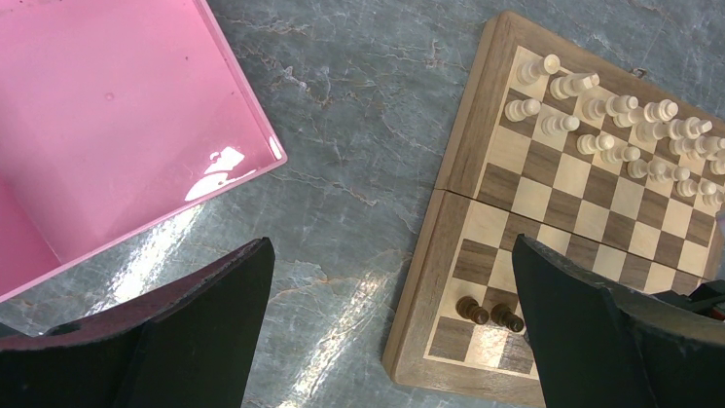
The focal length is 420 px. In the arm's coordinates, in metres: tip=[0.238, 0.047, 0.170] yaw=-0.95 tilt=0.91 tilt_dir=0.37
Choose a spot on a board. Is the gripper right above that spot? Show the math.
Board: pixel (521, 185)
Where the gripper would land: (325, 216)
Offset right in the image ~ 0.143 m
Offset up in the image ~ 0.023 m
Image right, in the arm's axes = (cos(yaw), sin(yaw)) = (cos(-0.95), sin(-0.95)) = (0.582, -0.813)
Image up, in the arm's axes = (-sin(yaw), cos(yaw)) = (0.813, 0.582)
Move = offset right * image right + offset up * image up = 0.143 * (0.582, -0.813) + 0.023 * (0.813, 0.582) = (0.102, -0.103) m
Target = tip + move = (0.238, 0.047) + (0.102, -0.103) = (0.340, -0.056) m
Length of the move = sqrt(0.102**2 + (-0.103)**2) = 0.145 m
Lined up (within 0.02 m)? 0.145 >= 0.02, so no
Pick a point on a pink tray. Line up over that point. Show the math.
Pink tray: pixel (126, 129)
Where the gripper would land: (325, 216)
Offset right in the image ~ -0.124 m
Offset up in the image ~ 0.057 m
Image right, in the arm's axes = (cos(yaw), sin(yaw)) = (cos(-0.95), sin(-0.95)) = (0.582, -0.813)
Image up, in the arm's axes = (-sin(yaw), cos(yaw)) = (0.813, 0.582)
Move = offset right * image right + offset up * image up = -0.124 * (0.582, -0.813) + 0.057 * (0.813, 0.582) = (-0.026, 0.134) m
Target = tip + move = (0.238, 0.047) + (-0.026, 0.134) = (0.212, 0.181) m
Length of the move = sqrt((-0.026)**2 + 0.134**2) = 0.136 m
Lined up before moving (within 0.02 m)? 0.136 >= 0.02, so no
